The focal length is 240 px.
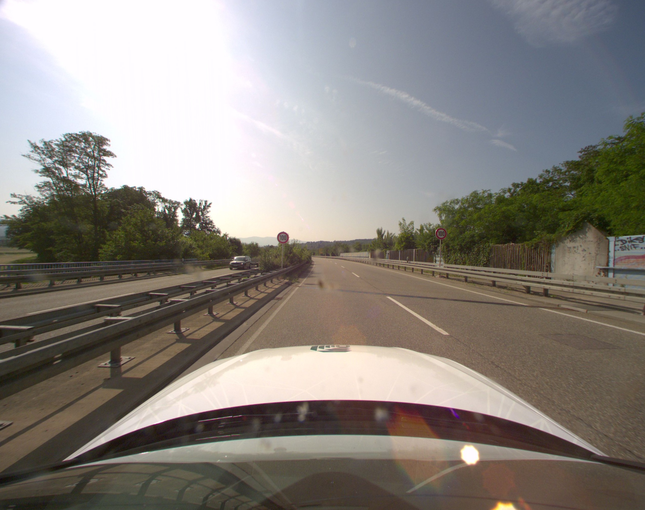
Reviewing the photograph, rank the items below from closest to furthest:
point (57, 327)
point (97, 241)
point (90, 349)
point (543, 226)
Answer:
1. point (90, 349)
2. point (57, 327)
3. point (543, 226)
4. point (97, 241)

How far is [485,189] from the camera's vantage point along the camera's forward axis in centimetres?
1716

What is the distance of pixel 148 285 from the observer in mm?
14238

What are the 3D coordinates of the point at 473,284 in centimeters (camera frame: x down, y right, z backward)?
(149, 723, -1194)

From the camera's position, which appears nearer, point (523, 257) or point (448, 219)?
point (523, 257)

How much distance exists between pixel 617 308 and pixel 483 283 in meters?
5.76

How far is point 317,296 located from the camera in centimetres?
930

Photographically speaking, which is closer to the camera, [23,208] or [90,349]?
[90,349]

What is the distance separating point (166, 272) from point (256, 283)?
16.8 meters

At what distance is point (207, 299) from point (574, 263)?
1362 centimetres

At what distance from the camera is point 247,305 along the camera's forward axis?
7.15 metres

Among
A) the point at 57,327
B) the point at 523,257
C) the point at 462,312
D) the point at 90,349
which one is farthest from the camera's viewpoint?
the point at 523,257

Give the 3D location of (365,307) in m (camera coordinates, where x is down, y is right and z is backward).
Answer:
(1.57, 1.14, -7.13)

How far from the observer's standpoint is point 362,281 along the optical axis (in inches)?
567

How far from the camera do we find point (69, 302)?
9147 millimetres

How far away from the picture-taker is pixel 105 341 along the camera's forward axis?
9.20 ft

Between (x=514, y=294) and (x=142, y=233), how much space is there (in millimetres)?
30266

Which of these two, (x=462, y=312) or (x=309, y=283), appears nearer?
(x=462, y=312)

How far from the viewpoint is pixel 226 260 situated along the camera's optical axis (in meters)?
34.1

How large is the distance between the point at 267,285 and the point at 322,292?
3.10 metres

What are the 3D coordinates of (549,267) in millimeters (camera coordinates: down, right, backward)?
(616, 10267, -11154)

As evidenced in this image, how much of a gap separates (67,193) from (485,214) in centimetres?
6646

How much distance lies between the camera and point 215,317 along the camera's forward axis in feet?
18.7
